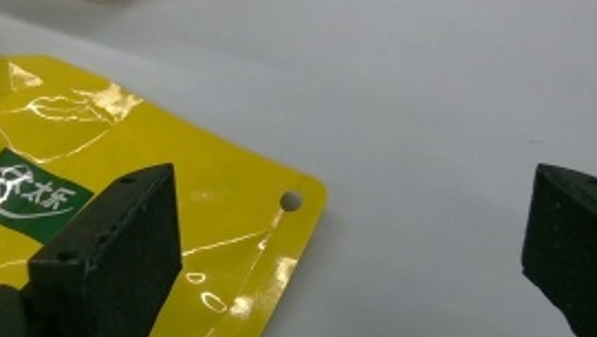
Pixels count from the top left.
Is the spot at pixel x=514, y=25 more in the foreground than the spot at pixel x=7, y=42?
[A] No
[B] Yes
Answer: [A]
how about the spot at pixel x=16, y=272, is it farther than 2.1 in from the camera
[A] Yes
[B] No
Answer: [A]
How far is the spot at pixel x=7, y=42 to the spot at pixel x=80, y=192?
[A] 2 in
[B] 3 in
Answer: [B]
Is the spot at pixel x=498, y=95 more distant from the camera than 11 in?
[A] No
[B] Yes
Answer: [A]
